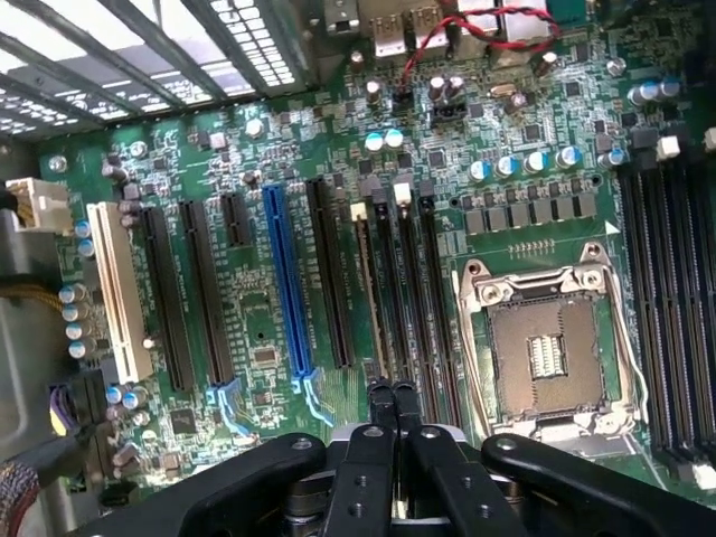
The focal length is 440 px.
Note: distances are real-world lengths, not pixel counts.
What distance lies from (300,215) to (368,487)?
14.9cm

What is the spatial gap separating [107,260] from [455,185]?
0.167m

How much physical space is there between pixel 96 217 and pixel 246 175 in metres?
0.071

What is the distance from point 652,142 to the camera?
7.70 inches

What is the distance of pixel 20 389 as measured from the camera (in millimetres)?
195

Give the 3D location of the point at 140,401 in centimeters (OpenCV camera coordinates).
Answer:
(-10.7, 6.3, 21.6)

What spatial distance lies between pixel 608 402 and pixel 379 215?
5.49 inches

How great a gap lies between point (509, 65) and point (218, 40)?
0.130 m

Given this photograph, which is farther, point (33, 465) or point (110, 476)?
point (110, 476)

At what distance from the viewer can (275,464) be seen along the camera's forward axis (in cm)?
9.3

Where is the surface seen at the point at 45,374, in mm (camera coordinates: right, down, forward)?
(-149, 48, 208)

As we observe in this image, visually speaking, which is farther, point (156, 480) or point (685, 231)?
point (156, 480)

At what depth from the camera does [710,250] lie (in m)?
0.200

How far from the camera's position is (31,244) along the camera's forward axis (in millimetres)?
212

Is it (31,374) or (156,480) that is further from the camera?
(156,480)

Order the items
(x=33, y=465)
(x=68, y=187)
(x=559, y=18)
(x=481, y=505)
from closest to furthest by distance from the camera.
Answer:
(x=481, y=505), (x=33, y=465), (x=559, y=18), (x=68, y=187)

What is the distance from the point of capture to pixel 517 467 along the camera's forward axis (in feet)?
0.314

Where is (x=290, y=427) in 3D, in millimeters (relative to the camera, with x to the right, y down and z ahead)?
(-33, 77, 219)

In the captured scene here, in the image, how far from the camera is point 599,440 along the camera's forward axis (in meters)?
0.203

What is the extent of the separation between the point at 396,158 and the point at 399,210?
1.03 inches

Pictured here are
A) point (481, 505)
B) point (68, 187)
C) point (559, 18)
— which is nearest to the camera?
point (481, 505)

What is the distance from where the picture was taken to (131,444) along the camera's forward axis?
22.3 centimetres

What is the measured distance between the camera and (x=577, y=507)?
8.6 centimetres
